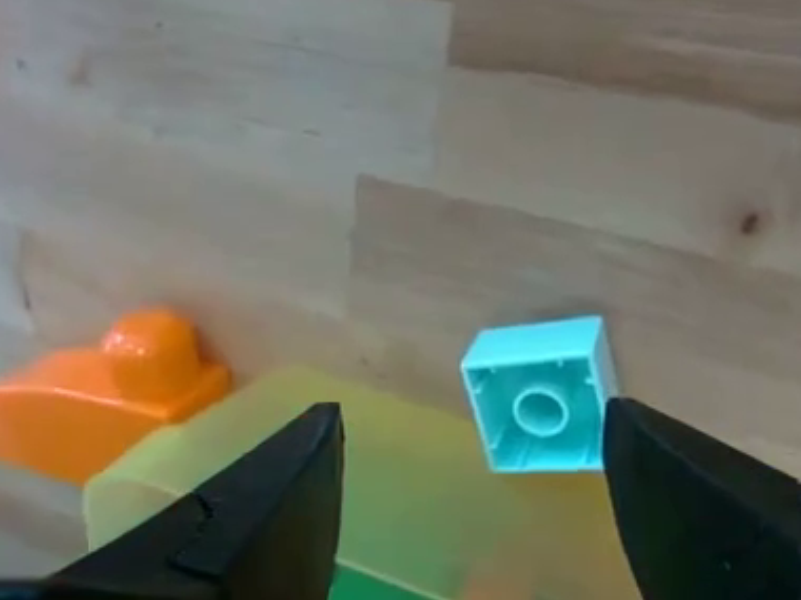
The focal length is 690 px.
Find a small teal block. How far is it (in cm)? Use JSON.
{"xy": [536, 394], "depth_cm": 16.5}
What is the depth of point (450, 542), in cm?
15.5
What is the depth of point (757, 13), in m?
0.132
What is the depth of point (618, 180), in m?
0.155
